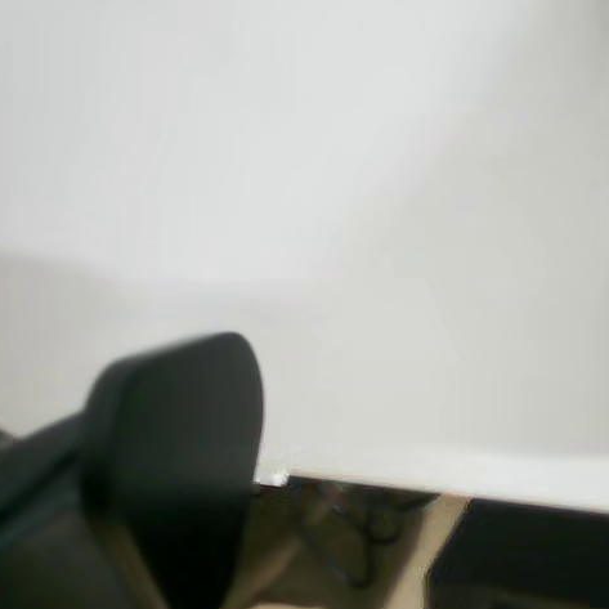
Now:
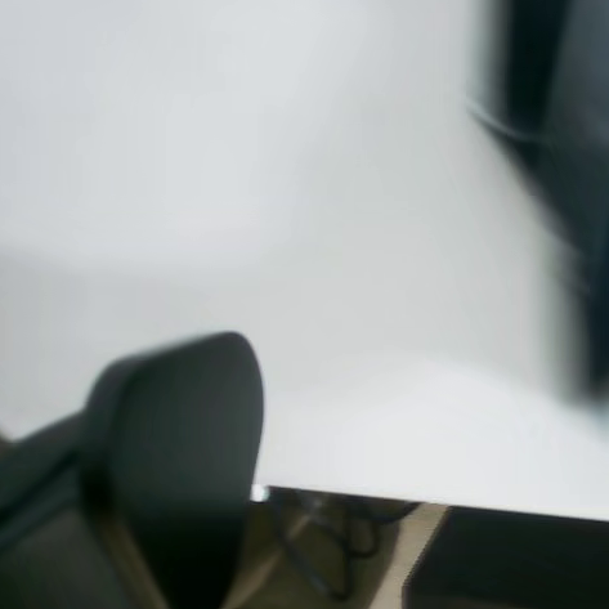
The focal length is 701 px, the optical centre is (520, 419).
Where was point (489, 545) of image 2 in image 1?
[513, 536]
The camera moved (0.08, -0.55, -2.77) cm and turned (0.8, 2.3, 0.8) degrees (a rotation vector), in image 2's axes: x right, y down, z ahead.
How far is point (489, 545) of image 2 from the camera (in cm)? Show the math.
In image 1: (513, 536)
Lens distortion: small
With the camera's turn undone = (513, 536) rotated by (-0.8, -2.3, -0.8) degrees = (486, 547)
Shift in x = 486 - 489 = -3 px, too small to triangulate
Depth ≈ 61.0 cm
